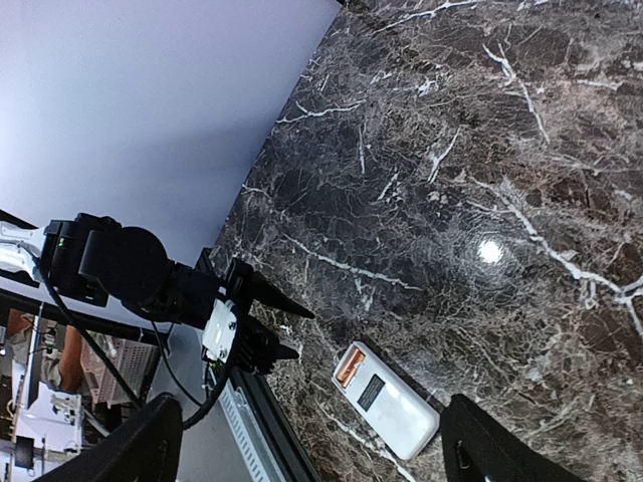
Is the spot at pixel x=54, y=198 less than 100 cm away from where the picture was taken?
yep
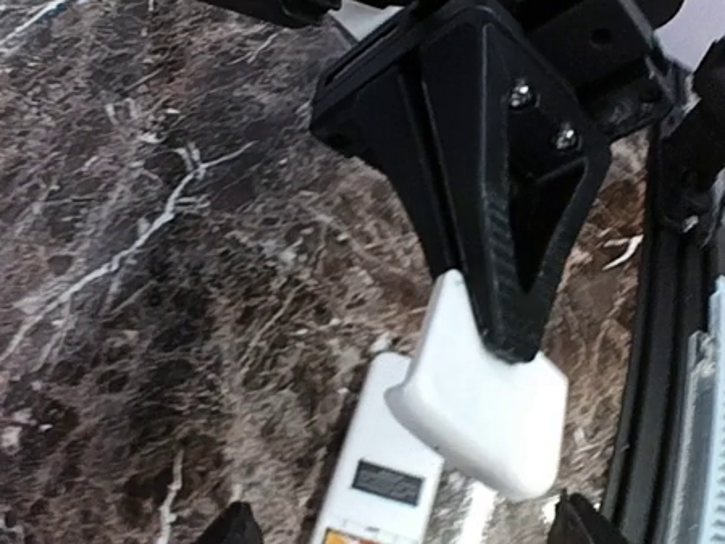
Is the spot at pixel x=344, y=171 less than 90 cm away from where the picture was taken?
yep
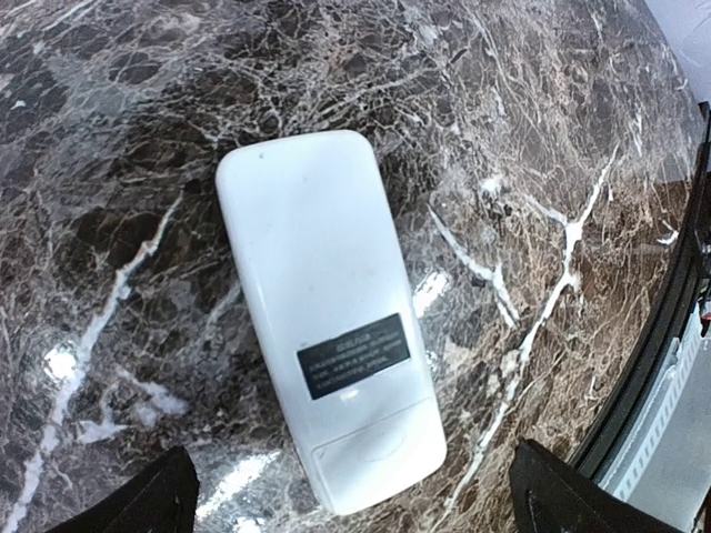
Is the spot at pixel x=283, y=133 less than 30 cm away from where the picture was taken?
yep
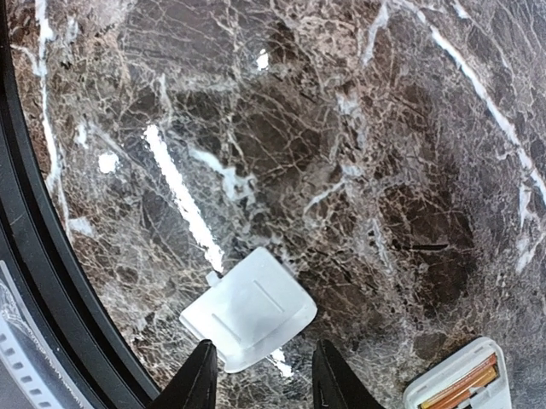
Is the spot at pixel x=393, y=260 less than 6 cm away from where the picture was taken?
nope
